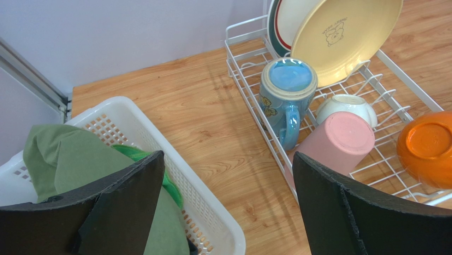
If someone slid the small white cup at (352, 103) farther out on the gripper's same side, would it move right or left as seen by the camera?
Right.
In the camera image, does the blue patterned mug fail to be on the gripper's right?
No.
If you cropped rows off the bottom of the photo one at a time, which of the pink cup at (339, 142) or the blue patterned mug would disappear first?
The pink cup.
